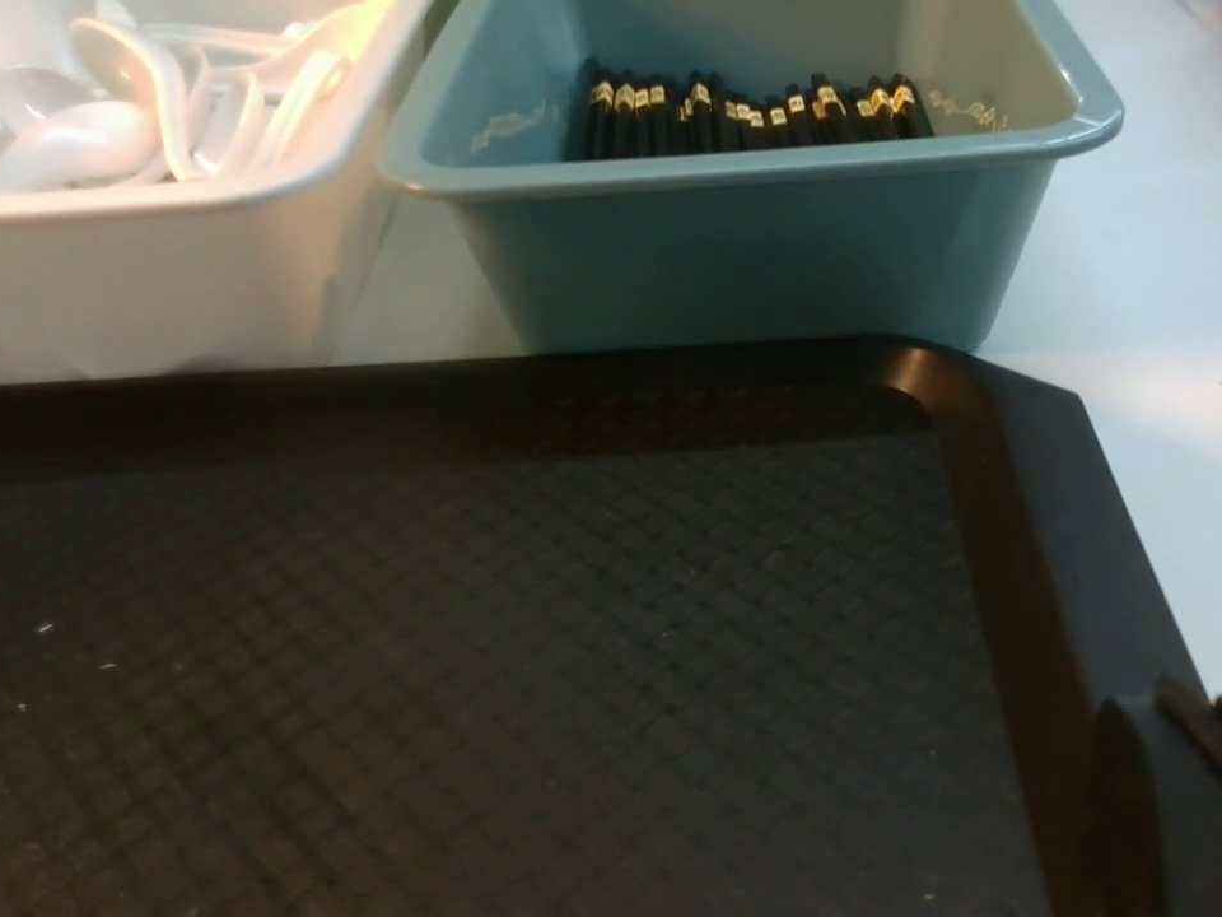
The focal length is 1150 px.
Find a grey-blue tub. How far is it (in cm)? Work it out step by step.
Location: (746, 255)
Endpoints: (387, 177), (1049, 177)
Span in the image = 1049 - 387 = 662 px
True span ≈ 20.4 cm
Distance = focal length * true span / span in the image = 1150 * 20.4 / 662 = 35.4 cm
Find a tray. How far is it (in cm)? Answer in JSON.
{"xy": [429, 636], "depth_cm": 31.9}
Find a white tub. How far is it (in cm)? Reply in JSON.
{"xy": [136, 280], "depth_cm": 38.3}
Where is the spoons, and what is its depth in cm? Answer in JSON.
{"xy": [111, 107], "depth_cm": 46.8}
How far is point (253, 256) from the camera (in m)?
0.381
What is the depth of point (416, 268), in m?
0.485
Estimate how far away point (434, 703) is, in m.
0.301
